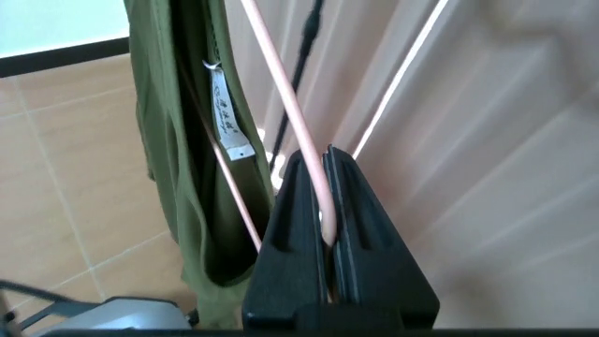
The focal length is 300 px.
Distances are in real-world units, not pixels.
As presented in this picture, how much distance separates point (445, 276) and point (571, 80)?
59.0 cm

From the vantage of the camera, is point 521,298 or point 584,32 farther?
point 521,298

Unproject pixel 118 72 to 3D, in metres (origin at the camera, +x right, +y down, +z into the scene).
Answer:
(-0.934, -0.506, 1.574)

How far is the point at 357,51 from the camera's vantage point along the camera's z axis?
79.7 cm

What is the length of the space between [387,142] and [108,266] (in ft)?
3.336

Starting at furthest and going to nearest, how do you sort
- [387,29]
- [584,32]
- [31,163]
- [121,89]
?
[121,89], [31,163], [387,29], [584,32]

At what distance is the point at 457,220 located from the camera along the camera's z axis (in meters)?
0.766

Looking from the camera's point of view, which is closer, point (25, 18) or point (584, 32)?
point (584, 32)

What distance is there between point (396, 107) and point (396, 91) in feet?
0.134

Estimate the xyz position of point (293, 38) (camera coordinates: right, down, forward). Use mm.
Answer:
(-18, -412, 961)

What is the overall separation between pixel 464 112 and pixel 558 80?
16.2 cm

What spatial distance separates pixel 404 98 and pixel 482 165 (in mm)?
225

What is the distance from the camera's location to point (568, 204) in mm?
537

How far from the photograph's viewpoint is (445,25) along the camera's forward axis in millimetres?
574

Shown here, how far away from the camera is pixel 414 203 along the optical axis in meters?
0.844

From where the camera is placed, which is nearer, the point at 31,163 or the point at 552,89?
the point at 552,89

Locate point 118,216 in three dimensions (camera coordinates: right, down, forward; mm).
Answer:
(-690, 177, 1166)

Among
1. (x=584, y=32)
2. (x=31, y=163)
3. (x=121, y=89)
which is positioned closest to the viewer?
(x=584, y=32)

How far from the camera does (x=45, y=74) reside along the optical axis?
4.852 ft

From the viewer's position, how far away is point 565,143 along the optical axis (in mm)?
518

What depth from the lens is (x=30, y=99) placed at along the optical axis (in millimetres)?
1385

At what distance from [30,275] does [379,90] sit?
4.069 feet

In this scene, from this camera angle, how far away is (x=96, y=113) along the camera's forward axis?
4.620 ft
